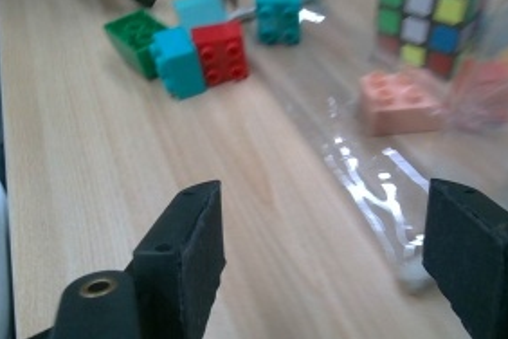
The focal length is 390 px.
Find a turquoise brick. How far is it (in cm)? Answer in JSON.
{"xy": [173, 49], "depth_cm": 23.2}
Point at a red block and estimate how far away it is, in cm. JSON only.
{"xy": [218, 40], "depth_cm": 23.7}
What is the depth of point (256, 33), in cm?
29.6
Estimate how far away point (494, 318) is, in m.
0.073
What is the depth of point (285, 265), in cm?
17.9
